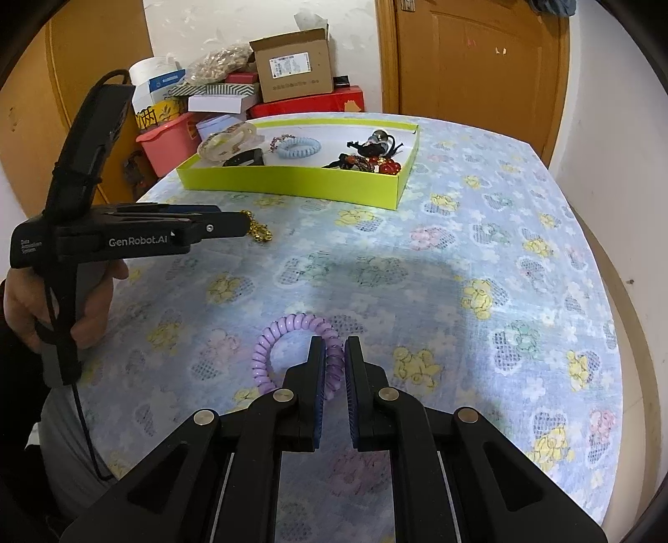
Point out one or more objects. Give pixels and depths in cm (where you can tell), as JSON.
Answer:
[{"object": "bench", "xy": [479, 259], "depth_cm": 16.2}, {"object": "purple coil tie", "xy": [292, 355]}]

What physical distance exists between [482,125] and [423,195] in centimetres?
100.9

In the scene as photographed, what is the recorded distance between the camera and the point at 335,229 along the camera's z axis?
0.195 meters

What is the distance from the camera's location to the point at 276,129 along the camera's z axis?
1.095 feet

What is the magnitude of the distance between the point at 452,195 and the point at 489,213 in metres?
0.040

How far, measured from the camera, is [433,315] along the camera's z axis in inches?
5.52

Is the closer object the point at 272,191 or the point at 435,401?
the point at 435,401

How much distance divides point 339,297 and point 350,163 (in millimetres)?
152

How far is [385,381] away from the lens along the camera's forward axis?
84 mm

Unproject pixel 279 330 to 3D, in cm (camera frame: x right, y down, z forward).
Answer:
(-3.0, 2.8, 13.9)

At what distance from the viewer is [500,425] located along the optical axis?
9.3 cm

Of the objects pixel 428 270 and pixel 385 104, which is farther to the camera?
pixel 385 104

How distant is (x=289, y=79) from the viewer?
65.6 cm

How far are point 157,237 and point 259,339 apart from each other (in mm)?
79

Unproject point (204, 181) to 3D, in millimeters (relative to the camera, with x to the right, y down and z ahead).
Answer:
(-153, -117, 262)

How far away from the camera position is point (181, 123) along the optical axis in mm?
660

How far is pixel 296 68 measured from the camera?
2.045ft

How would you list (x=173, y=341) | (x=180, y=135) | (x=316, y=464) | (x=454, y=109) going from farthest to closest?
(x=454, y=109)
(x=180, y=135)
(x=173, y=341)
(x=316, y=464)
